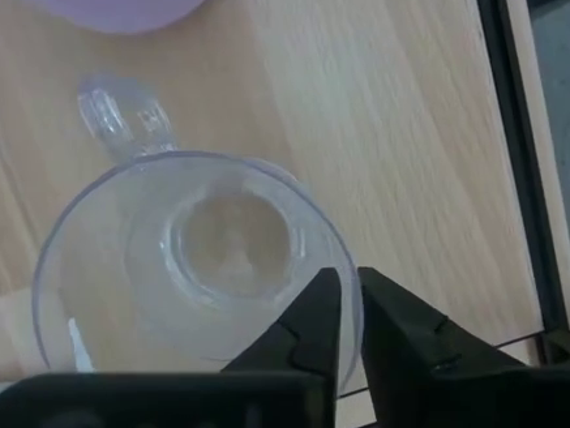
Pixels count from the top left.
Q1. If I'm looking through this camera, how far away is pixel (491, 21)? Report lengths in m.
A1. 0.300 metres or so.

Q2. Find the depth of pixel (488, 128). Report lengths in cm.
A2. Looks like 31.6 centimetres.

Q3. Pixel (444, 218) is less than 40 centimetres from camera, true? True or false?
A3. True.

